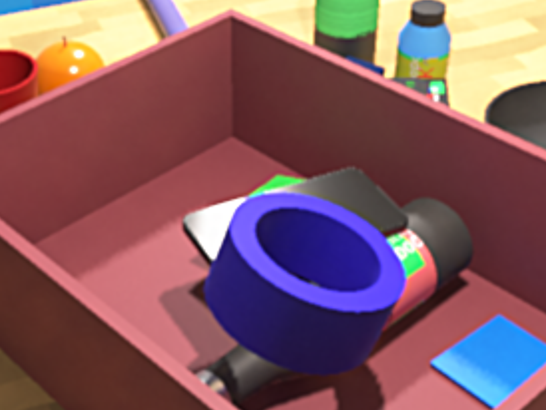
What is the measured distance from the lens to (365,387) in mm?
676

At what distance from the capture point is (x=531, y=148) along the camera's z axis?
68.5 cm

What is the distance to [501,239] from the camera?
73.3 cm

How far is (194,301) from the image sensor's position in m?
0.736

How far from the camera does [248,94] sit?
86.1 centimetres

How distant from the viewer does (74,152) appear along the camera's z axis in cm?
77.1

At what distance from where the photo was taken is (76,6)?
1.106 m

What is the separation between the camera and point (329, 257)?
0.639 m

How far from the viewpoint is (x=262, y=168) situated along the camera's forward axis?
0.866 meters

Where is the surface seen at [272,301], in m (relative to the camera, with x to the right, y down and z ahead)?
(-0.001, 0.051, 0.556)
